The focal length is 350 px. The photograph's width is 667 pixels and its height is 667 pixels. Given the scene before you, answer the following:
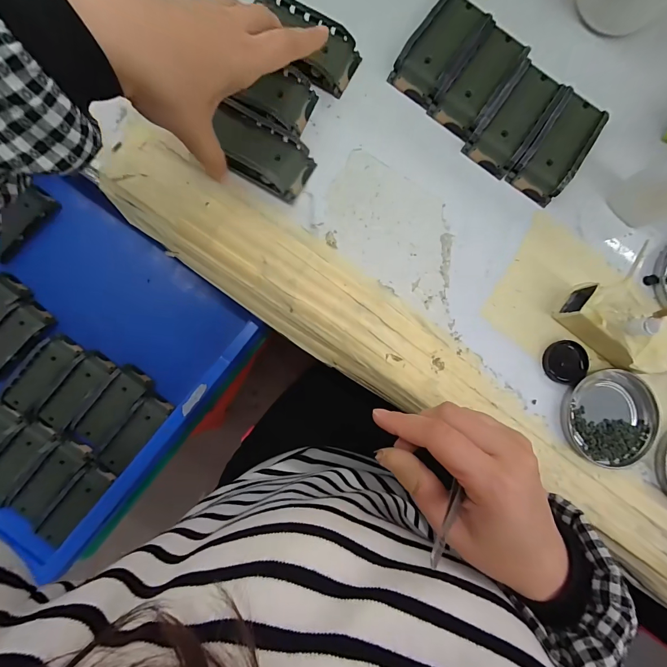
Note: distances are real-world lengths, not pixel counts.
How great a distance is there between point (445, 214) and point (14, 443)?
1.740 ft

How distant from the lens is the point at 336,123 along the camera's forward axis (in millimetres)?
292

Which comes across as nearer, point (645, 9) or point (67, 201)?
point (645, 9)

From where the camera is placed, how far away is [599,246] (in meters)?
0.306

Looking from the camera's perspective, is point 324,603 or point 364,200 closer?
point 324,603

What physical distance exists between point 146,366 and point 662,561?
1.821ft

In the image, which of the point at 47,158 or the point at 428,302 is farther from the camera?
the point at 428,302

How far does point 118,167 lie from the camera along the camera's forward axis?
275 millimetres

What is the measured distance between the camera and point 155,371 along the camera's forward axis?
450 millimetres

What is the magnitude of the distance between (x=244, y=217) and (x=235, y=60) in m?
0.102

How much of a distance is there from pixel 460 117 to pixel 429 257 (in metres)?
0.120

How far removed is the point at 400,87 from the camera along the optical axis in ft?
0.971

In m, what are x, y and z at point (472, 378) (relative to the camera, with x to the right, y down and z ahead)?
(0.114, 0.037, 0.285)

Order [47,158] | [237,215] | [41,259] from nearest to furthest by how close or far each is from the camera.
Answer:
[47,158] < [237,215] < [41,259]

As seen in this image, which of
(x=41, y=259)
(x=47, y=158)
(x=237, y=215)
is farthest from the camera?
(x=41, y=259)

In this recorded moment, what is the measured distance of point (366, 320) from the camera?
0.903ft

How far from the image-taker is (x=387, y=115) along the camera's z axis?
29.6 centimetres

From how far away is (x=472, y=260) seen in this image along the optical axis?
0.292 m

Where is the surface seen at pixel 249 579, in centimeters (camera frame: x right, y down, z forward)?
(-3.9, 11.5, 16.1)

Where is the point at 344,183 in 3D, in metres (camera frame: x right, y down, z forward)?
(0.009, -0.125, 0.289)

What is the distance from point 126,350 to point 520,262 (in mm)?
454

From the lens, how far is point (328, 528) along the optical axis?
0.200 meters

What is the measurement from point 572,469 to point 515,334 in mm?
121
